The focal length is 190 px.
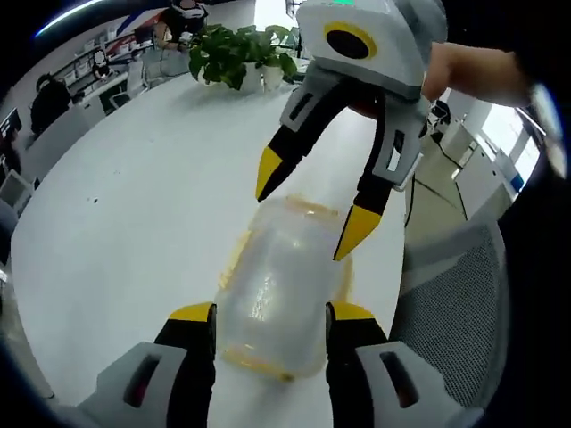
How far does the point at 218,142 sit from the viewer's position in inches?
15.33

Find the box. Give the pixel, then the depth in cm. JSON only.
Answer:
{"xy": [272, 294], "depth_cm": 22.2}

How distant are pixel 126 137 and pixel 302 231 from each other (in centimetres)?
60.1

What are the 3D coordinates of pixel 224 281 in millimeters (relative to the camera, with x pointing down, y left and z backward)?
(83, 72, -226)

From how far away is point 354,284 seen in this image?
0.775 ft

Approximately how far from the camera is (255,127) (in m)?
0.43

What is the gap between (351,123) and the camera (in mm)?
511

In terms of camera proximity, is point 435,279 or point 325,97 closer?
point 325,97

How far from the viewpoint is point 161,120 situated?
457mm

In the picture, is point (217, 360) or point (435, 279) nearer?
point (217, 360)

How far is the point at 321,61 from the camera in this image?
0.10 metres

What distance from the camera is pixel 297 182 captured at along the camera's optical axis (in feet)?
1.10

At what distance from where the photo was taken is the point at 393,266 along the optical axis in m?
0.26

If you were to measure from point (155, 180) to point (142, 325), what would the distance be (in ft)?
0.88

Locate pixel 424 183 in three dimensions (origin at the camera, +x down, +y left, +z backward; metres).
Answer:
(-0.387, -1.682, -1.714)

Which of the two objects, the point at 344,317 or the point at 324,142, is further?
the point at 324,142

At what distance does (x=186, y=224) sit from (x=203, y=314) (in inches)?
8.31

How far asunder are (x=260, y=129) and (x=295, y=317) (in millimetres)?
409

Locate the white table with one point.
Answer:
(116, 205)
